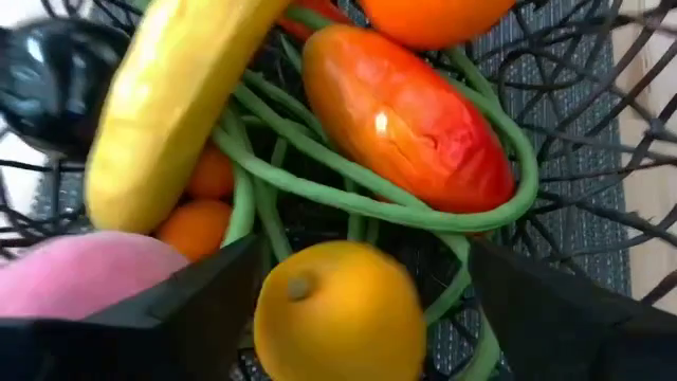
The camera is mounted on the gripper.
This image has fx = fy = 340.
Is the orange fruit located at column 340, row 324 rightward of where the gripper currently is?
Nope

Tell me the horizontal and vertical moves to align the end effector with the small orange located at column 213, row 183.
Left 6.2 cm; up 1.2 cm

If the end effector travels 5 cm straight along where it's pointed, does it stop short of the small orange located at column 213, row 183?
Nope

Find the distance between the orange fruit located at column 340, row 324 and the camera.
10.4 cm

